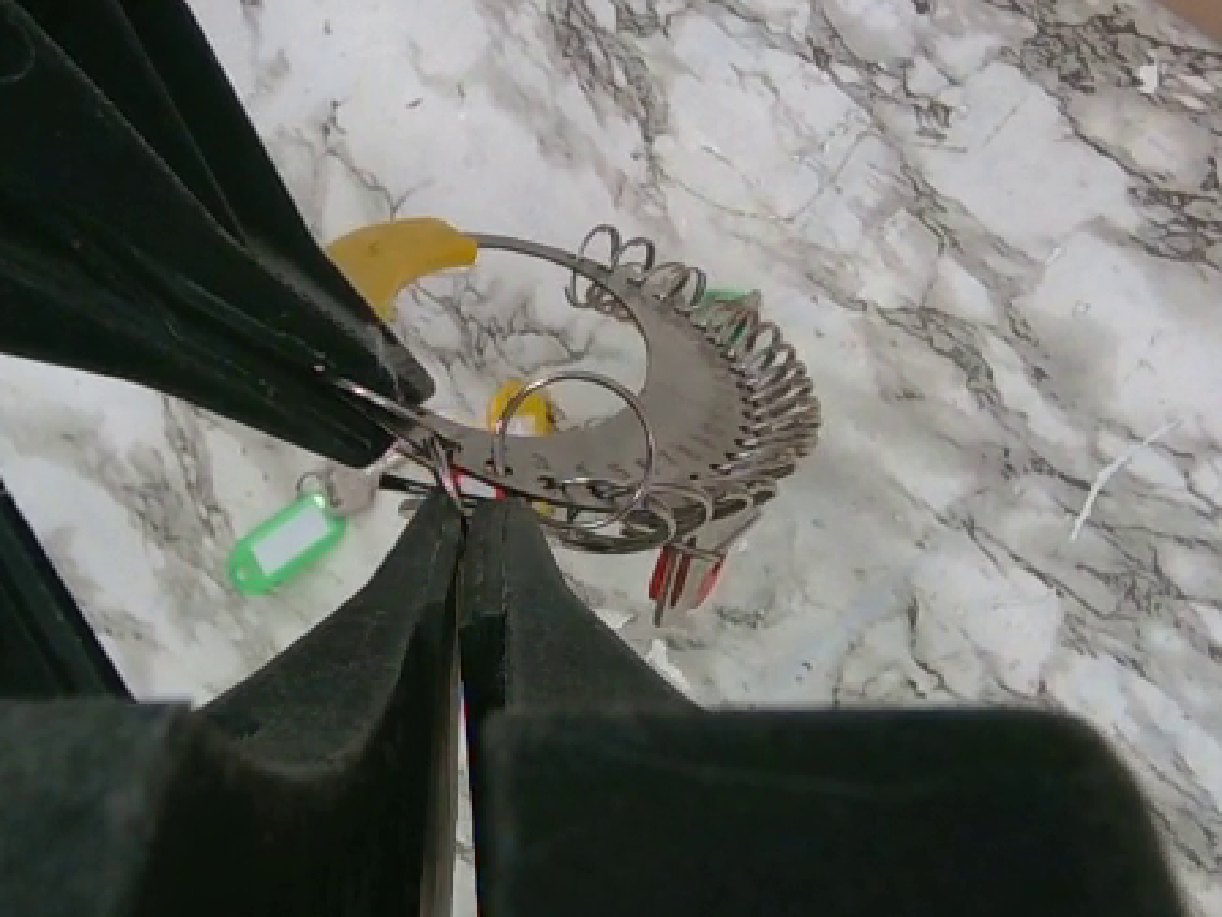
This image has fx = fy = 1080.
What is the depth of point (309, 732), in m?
0.07
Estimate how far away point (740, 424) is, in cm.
20.0
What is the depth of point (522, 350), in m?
0.37
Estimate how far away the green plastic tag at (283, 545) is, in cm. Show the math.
True span: about 4.6 cm
Edge pixels: (232, 582), (332, 511)
Apparent span = sqrt((332 - 232)^2 + (582 - 511)^2) = 123 px
Distance from the camera = focal length * true span / apparent span = 1080 * 4.6 / 123 = 40.4 cm
